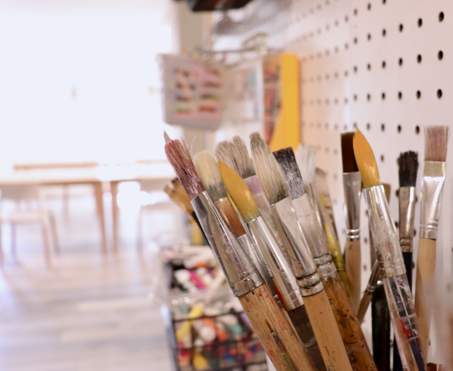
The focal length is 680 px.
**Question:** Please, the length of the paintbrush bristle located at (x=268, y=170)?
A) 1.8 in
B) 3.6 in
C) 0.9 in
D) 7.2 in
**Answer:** A) 1.8 in

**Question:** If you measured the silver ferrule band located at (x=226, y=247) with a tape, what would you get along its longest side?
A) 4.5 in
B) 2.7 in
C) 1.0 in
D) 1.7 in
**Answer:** B) 2.7 in

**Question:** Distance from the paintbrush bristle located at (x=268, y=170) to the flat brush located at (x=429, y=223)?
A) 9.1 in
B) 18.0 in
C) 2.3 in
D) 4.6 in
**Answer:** D) 4.6 in

